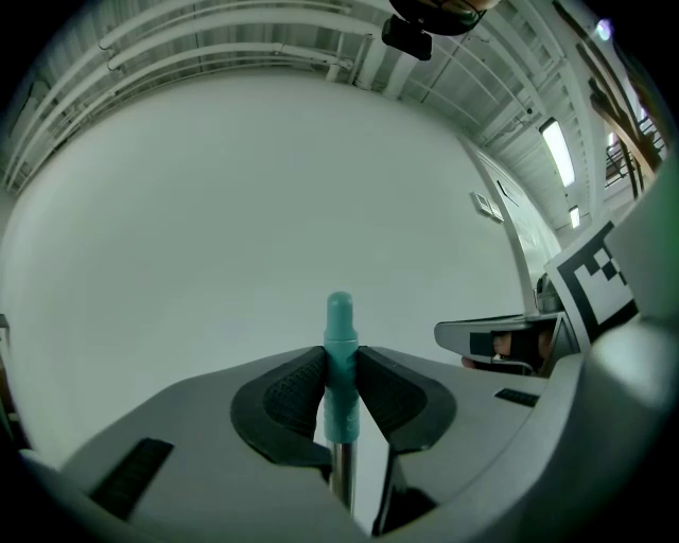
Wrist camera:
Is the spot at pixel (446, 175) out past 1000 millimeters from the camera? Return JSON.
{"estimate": false}
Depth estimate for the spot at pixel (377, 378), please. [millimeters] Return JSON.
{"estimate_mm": 73}
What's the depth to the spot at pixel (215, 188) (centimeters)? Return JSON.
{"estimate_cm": 23.3}
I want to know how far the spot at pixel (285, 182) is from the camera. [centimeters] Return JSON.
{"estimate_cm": 27.1}
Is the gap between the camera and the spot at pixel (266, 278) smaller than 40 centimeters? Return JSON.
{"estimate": true}
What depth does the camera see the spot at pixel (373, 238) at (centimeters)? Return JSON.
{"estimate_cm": 28.1}
